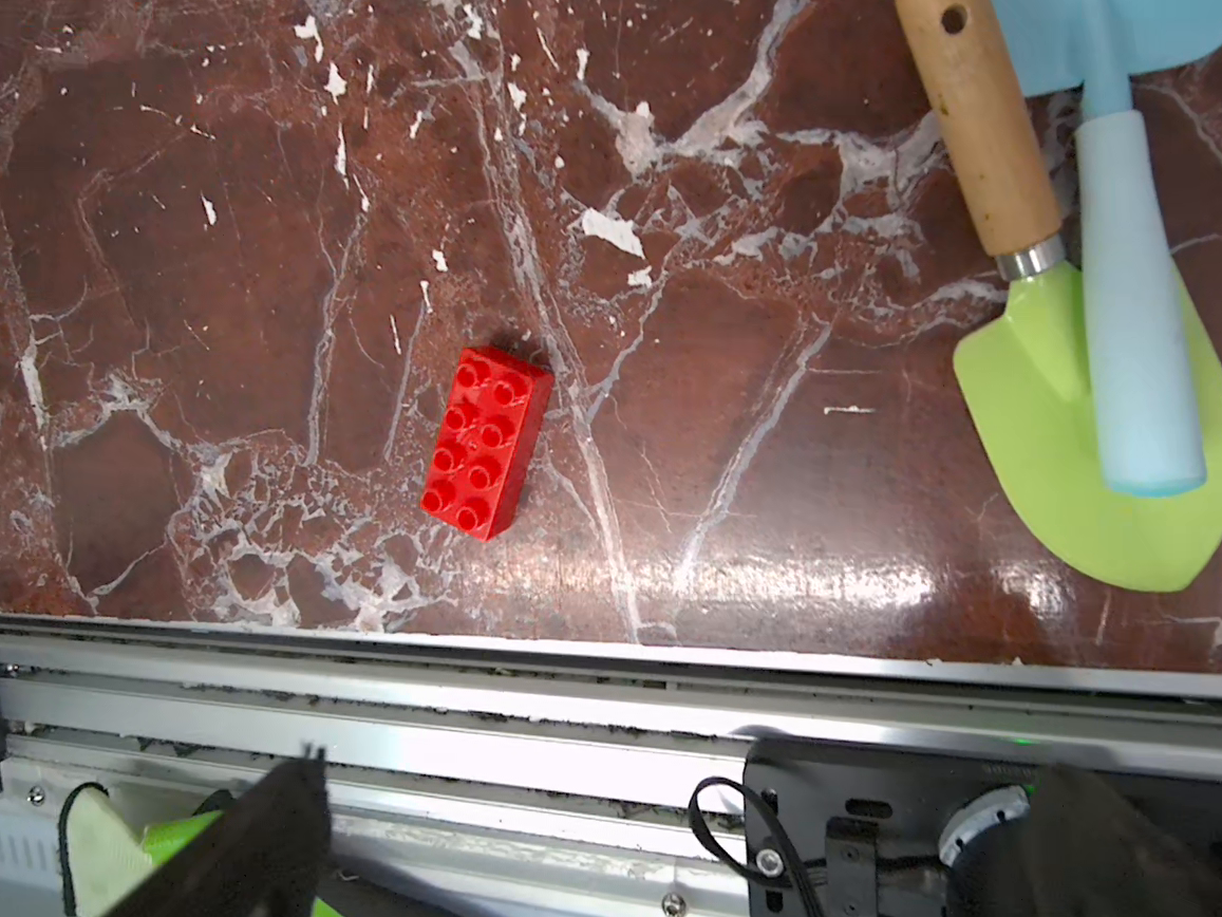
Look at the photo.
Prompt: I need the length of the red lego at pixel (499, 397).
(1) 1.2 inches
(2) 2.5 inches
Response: 2

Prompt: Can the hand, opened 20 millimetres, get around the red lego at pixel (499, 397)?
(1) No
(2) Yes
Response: 1

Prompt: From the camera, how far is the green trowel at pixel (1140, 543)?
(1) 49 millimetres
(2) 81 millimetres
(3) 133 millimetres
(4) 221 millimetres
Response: 4

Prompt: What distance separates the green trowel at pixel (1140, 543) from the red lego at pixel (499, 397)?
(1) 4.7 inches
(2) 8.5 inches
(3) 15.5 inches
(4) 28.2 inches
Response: 2

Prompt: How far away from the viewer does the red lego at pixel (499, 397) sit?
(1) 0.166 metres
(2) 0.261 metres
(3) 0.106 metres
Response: 2

